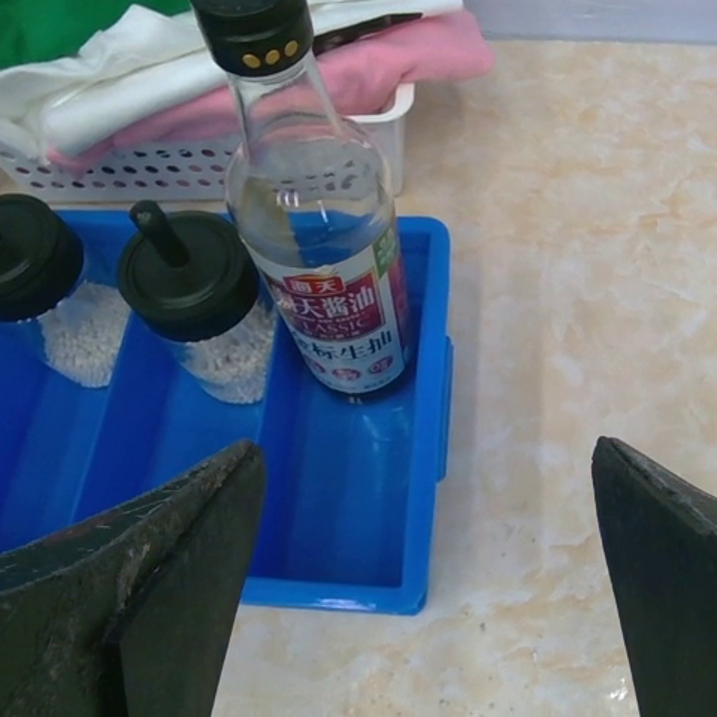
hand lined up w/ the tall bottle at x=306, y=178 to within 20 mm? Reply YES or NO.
NO

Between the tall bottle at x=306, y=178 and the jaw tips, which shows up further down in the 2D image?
the jaw tips

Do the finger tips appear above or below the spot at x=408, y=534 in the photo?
above

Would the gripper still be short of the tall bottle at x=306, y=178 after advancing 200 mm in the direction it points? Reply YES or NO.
NO

